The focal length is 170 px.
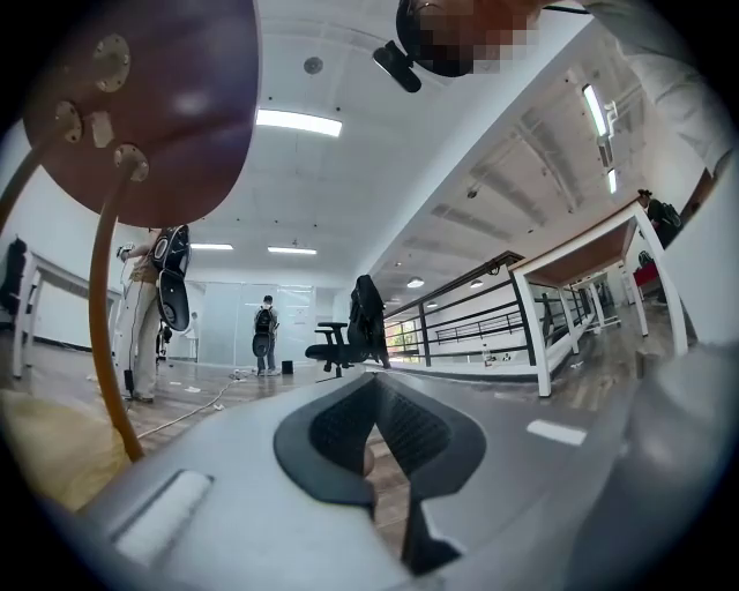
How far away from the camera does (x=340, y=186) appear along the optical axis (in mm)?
9132

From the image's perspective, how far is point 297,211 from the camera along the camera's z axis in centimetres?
1043.4

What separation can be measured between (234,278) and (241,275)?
613 millimetres

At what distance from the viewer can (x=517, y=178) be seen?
8.099 m

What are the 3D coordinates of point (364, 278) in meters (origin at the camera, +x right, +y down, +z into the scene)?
(-0.333, -0.360, 4.301)

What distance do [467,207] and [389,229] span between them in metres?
6.654

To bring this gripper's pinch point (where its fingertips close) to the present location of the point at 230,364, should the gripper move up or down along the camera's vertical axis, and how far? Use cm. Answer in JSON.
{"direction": "down", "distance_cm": 493.6}

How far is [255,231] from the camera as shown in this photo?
11062 millimetres

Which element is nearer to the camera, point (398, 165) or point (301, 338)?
point (398, 165)

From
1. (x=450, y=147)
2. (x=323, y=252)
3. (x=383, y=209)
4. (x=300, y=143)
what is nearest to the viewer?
(x=450, y=147)

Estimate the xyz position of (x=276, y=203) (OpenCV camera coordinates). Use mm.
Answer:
(-6445, -5716, 9479)

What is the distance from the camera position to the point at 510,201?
9.986 meters

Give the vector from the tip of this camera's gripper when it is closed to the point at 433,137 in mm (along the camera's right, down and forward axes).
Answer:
(2116, -5985, 5052)

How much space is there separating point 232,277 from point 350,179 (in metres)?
11.410

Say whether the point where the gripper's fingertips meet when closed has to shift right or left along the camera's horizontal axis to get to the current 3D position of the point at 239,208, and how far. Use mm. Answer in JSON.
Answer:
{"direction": "left", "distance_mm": 9100}

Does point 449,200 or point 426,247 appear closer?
point 449,200

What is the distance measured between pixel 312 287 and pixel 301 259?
271.3cm

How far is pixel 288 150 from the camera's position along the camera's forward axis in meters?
6.513

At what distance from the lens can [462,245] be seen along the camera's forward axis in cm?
1495.8

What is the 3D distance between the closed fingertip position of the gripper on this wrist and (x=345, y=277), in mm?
15155

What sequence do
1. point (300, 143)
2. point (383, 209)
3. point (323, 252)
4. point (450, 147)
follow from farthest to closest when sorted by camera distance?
point (323, 252), point (383, 209), point (300, 143), point (450, 147)

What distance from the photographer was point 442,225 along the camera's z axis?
12208mm

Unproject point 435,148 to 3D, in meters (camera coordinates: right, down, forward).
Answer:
(2.115, -5.292, 5.093)

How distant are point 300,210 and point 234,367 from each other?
11.789 m

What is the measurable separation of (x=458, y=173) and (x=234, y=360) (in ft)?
52.642

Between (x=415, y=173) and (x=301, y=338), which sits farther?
(x=301, y=338)

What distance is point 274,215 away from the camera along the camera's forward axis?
1029.1 cm
